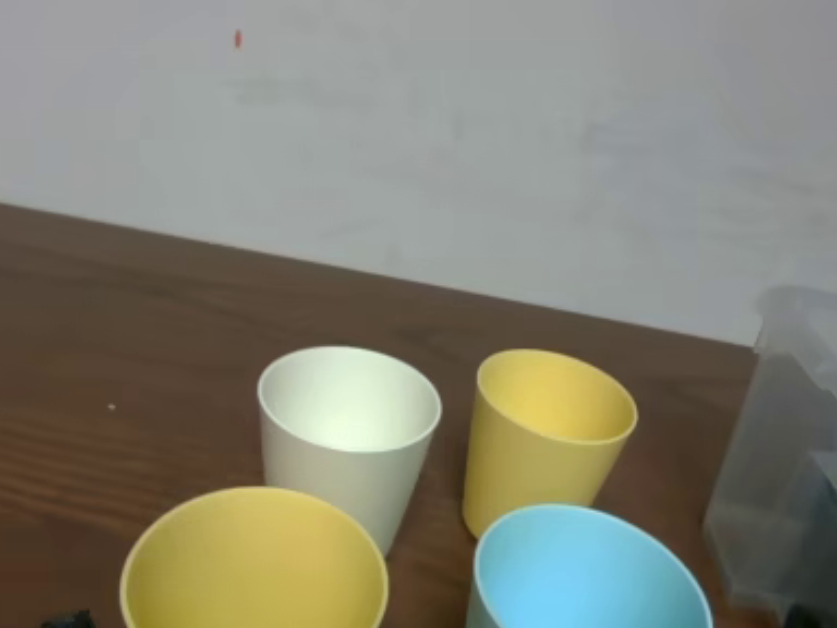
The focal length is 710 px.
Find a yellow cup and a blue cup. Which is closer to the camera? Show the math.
Yellow cup: pixel (556, 411), depth ≈ 35.8 cm
Blue cup: pixel (589, 622), depth ≈ 27.1 cm
Depths: 27.1 < 35.8
Answer: blue cup
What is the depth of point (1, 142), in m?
0.574
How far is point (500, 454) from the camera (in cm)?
31.5
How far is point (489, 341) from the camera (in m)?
0.539
